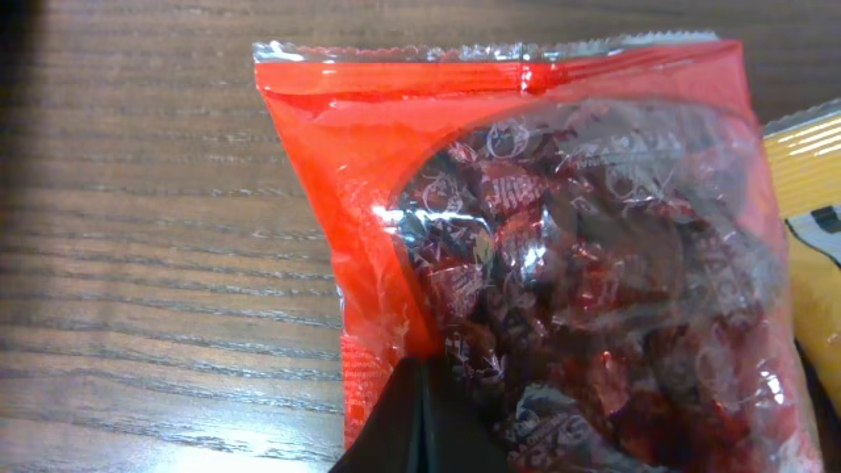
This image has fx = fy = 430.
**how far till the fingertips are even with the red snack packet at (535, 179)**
~6 mm

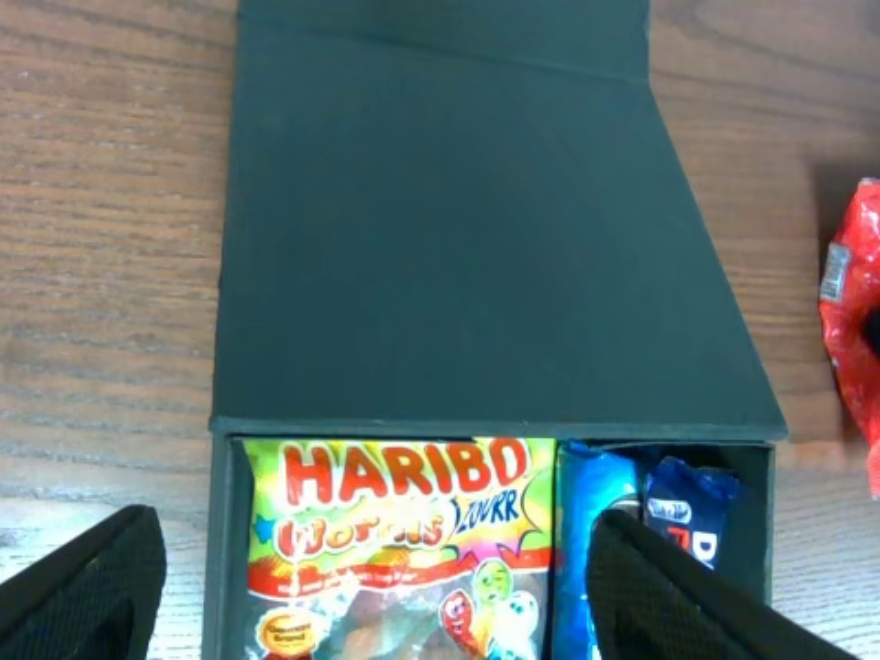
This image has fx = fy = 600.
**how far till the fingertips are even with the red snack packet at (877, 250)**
~210 mm

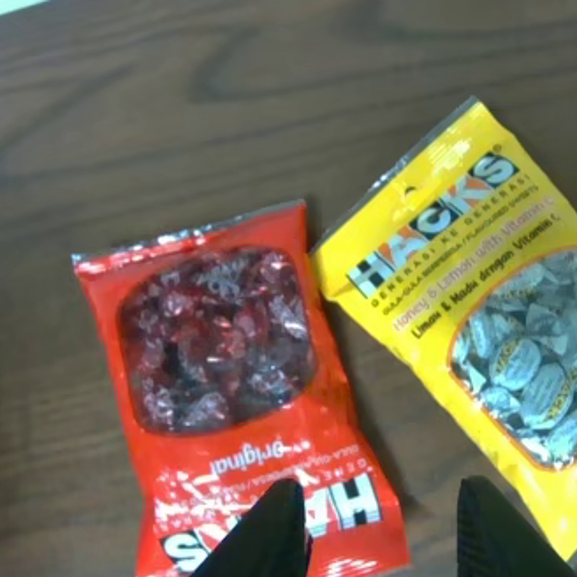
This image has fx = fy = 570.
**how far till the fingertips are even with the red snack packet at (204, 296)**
~158 mm

